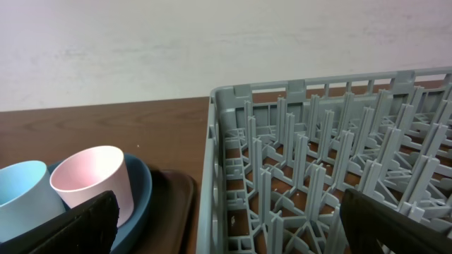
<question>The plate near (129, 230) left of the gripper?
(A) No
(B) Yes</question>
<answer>B</answer>
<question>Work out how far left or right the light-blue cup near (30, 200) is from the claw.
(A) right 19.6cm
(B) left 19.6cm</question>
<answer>B</answer>
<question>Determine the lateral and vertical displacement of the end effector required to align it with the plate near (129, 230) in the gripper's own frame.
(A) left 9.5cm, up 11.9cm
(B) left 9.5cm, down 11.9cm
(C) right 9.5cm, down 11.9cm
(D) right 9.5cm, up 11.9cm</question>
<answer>B</answer>
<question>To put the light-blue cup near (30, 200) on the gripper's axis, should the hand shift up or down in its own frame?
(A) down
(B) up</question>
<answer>A</answer>
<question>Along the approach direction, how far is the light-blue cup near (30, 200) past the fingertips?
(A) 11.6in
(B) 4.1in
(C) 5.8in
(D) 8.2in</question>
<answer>B</answer>
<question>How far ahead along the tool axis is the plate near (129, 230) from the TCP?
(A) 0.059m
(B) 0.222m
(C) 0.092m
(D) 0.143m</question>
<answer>C</answer>
